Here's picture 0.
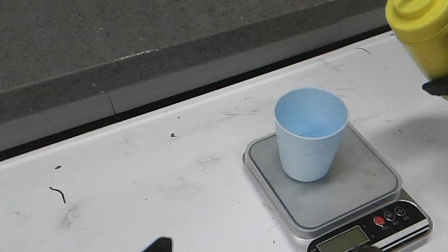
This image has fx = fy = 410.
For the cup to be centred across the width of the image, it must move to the left.
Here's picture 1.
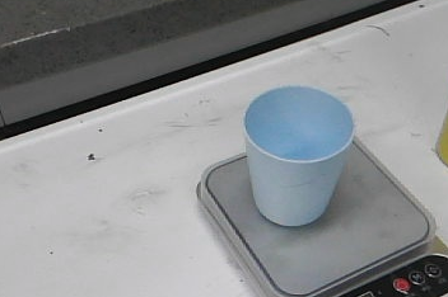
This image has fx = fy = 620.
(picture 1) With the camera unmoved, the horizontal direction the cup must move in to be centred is left.
